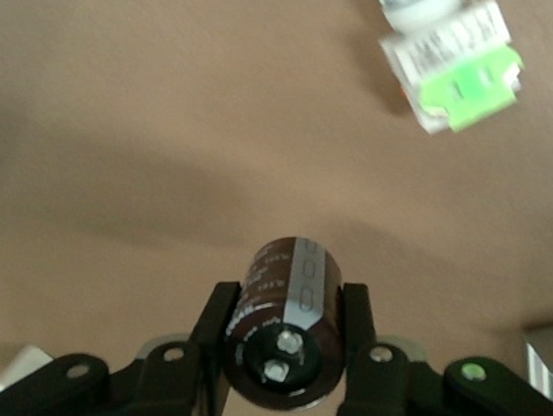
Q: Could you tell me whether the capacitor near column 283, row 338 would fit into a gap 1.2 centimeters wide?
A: No
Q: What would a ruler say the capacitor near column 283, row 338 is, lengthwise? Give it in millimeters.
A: Approx. 49 millimeters
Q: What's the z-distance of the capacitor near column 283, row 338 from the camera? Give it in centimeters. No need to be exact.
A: Approx. 13 centimeters
